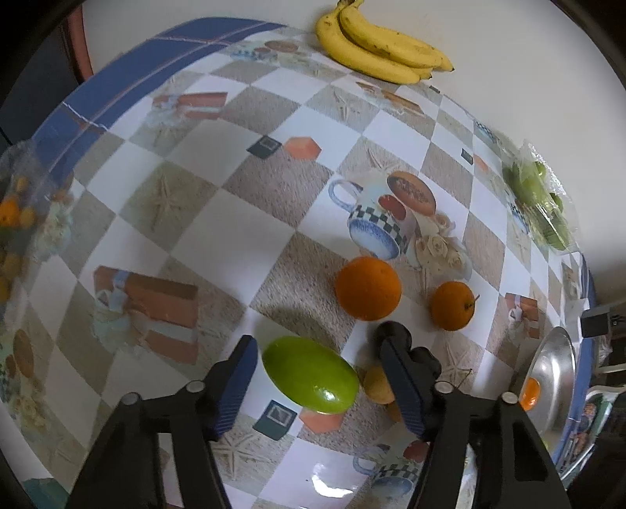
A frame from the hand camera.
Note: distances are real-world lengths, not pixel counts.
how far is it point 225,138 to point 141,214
~9.4 cm.
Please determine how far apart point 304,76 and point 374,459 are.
~38.1 cm.
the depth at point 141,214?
~14.2 cm.
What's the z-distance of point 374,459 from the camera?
~13.5 cm.
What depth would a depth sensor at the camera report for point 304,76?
~21.1 cm.
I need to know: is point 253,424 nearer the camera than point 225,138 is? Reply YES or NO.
YES.
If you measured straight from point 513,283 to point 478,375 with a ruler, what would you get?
~11.5 cm.
